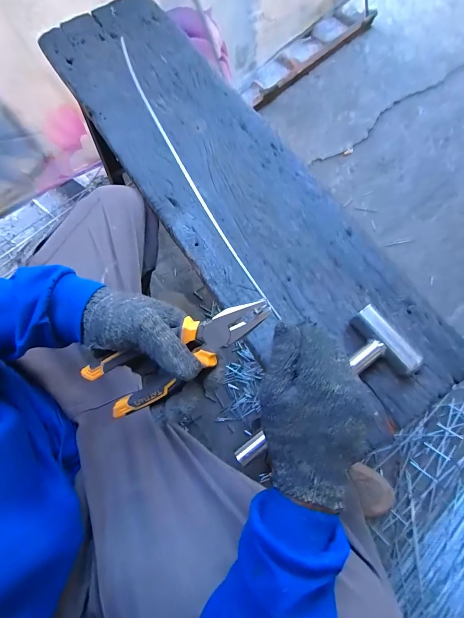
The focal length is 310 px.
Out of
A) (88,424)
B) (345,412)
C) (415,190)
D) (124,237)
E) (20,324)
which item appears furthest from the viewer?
(415,190)

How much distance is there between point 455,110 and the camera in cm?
102.8

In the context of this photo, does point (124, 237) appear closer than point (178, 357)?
No

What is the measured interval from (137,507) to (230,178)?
1.555 ft

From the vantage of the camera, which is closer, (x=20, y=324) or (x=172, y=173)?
(x=20, y=324)

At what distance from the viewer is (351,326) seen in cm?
43.9

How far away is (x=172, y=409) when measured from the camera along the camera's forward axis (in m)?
0.303

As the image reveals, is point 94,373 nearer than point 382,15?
Yes

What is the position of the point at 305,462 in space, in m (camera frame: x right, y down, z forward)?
(0.058, 0.120, 0.245)

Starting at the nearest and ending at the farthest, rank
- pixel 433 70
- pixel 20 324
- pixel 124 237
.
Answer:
pixel 20 324 → pixel 124 237 → pixel 433 70

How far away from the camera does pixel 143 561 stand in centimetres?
30.5

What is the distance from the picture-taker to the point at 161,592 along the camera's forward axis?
296mm

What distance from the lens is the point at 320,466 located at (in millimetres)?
243

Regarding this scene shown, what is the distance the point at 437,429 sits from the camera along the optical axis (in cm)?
74.8

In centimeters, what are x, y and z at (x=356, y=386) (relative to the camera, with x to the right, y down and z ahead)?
(10.5, 6.6, 26.4)

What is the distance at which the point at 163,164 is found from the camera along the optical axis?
52.0cm

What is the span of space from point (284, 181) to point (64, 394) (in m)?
0.442

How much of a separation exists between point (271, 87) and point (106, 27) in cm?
62.0

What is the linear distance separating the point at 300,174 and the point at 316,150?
60.2 centimetres

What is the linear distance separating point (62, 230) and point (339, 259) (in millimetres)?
421

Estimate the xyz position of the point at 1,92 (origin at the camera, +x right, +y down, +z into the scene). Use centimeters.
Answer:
(-56.1, -52.8, 76.4)

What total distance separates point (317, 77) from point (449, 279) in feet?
2.670

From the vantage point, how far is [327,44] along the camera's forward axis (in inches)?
44.17
